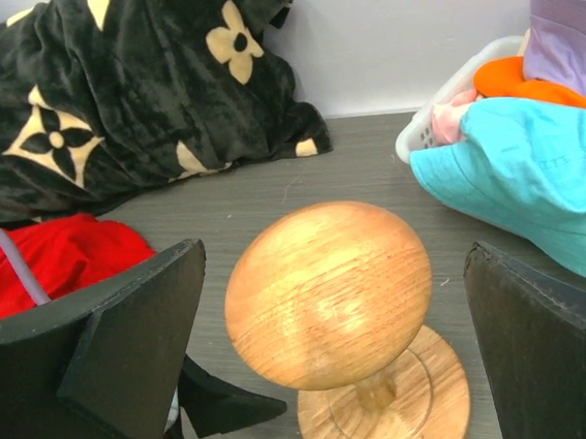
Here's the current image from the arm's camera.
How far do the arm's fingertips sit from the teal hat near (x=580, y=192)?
From the fingertips, the distance to the teal hat near (x=580, y=192) comes to 10.4 inches.
